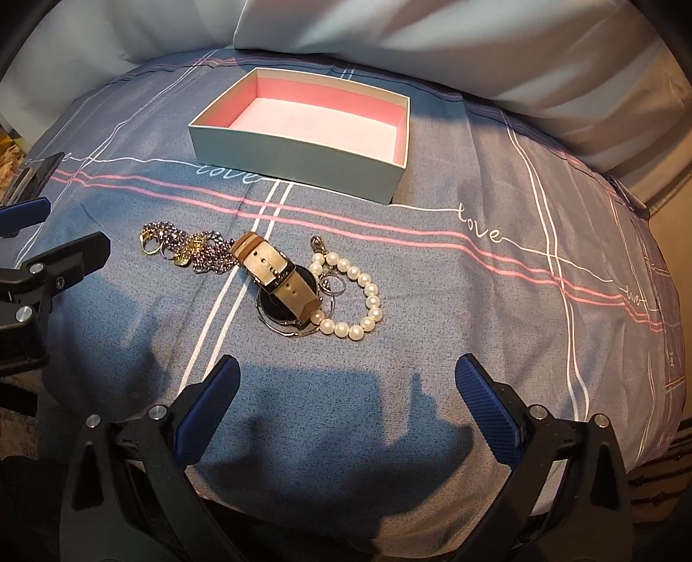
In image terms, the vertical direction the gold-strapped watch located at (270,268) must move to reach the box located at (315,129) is up.
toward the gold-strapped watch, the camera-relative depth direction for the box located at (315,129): closer
